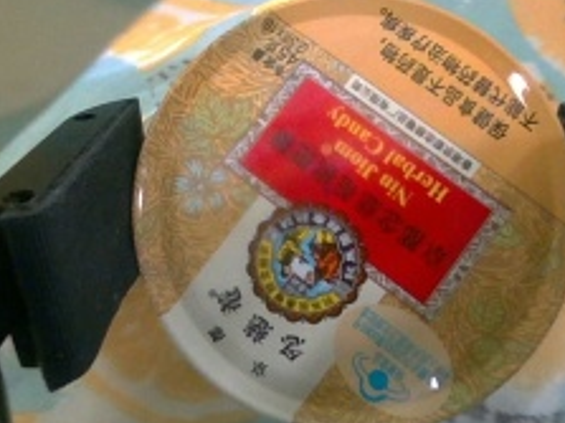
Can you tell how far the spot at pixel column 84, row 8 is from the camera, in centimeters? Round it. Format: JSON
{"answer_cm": 12}
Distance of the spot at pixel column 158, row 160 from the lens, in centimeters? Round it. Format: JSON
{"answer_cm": 8}
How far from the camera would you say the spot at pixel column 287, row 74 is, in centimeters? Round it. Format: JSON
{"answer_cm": 8}
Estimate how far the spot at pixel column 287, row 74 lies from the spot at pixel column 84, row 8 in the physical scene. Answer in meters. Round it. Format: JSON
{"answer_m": 0.07}
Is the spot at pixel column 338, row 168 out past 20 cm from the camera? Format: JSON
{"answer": false}
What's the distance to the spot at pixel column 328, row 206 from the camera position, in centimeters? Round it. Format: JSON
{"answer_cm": 8}
